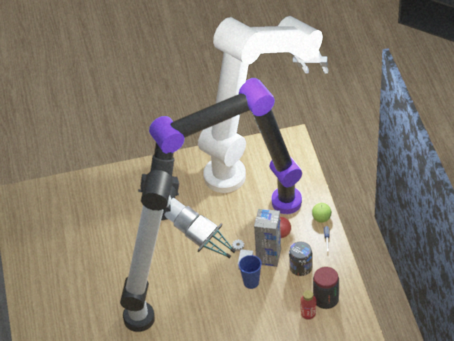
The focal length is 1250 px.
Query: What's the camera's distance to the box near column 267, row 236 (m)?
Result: 3.89
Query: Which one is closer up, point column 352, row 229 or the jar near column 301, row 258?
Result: jar near column 301, row 258
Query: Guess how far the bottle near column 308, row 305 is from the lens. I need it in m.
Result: 3.80
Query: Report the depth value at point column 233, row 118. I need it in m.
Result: 4.04
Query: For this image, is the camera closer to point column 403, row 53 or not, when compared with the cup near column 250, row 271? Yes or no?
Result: no
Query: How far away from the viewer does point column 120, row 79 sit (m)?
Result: 5.50
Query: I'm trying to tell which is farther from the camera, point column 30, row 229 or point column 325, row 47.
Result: point column 325, row 47
